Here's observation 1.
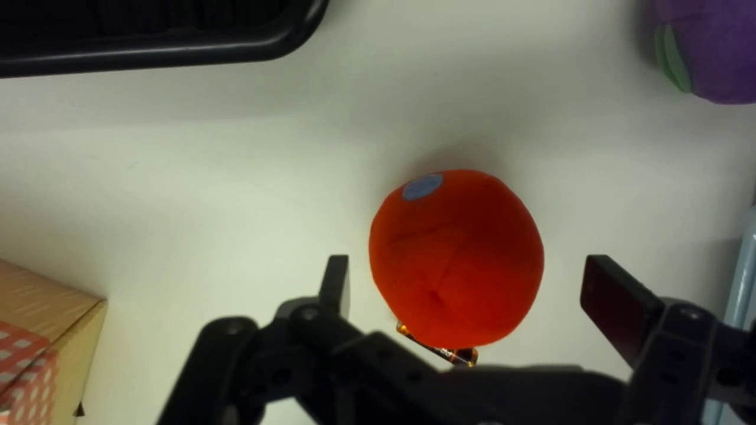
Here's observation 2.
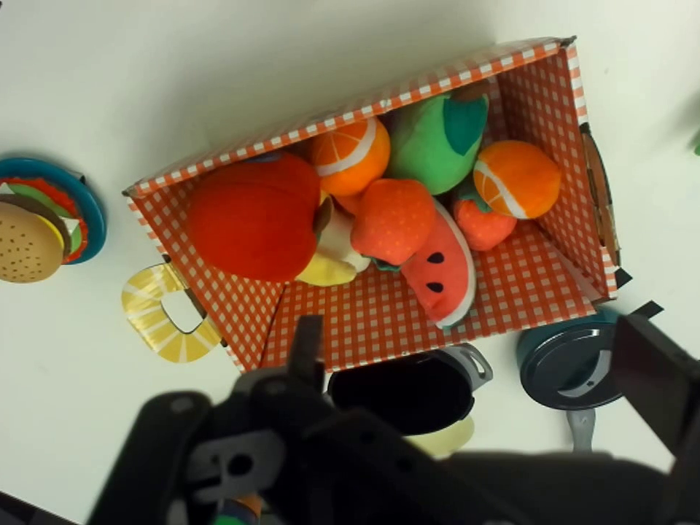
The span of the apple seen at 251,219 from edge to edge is 73 millimeters.
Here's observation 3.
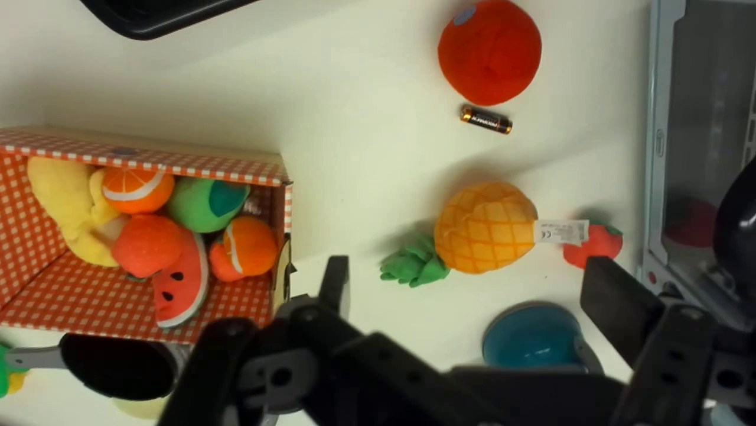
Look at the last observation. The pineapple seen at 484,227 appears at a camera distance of 388 millimeters.
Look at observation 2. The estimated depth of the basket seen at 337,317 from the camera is 433 millimeters.
